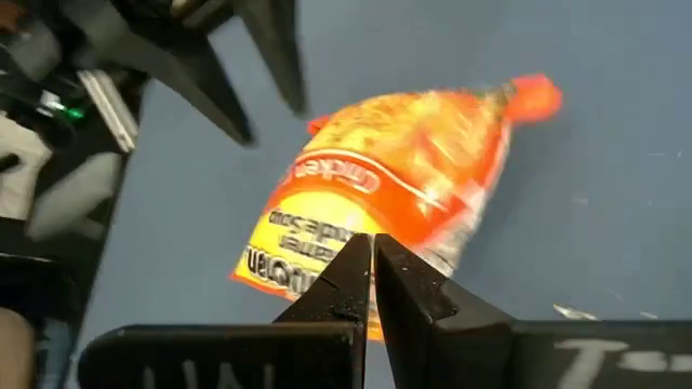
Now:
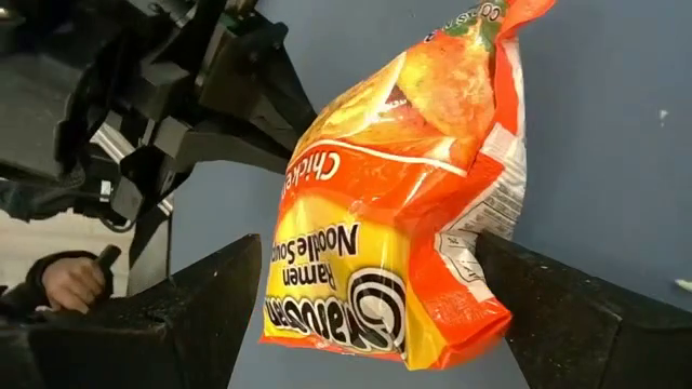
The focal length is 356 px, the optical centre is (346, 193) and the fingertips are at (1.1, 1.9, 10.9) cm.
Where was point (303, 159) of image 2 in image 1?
[335, 159]
